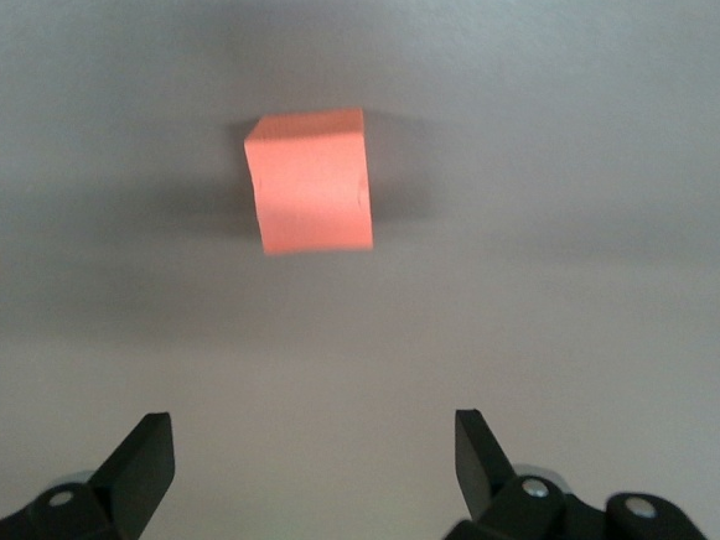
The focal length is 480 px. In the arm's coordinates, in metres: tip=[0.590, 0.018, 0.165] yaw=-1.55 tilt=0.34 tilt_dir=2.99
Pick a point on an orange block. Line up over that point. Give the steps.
Orange block: pixel (306, 159)
Where the gripper would land: (342, 222)
Offset right in the image ≈ -0.014 m
Offset up in the image ≈ 0.058 m
Image right, in the arm's axes = (cos(yaw), sin(yaw)) = (cos(-1.55), sin(-1.55)) = (0.021, -1.000)
Image up, in the arm's axes = (-sin(yaw), cos(yaw)) = (1.000, 0.021)
Move = offset right × image right + offset up × image up = -0.014 × (0.021, -1.000) + 0.058 × (1.000, 0.021) = (0.058, 0.015) m
Target = tip + move = (0.590, 0.018) + (0.058, 0.015) = (0.648, 0.033) m
Length of the move = √(0.058² + 0.015²) = 0.060 m
Lined up already (within 0.02 m)? 0.060 ≥ 0.02, so no
